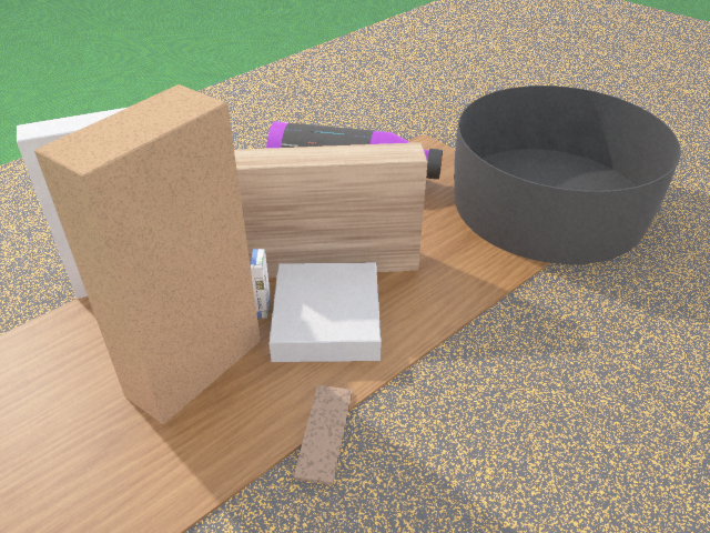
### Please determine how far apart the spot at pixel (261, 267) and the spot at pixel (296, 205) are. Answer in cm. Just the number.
5.9

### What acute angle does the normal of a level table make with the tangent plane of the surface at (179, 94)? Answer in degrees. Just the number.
90

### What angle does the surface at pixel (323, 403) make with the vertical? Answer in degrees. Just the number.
90

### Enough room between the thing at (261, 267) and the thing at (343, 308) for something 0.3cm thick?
Yep.

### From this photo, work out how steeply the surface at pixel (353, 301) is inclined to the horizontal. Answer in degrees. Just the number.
0

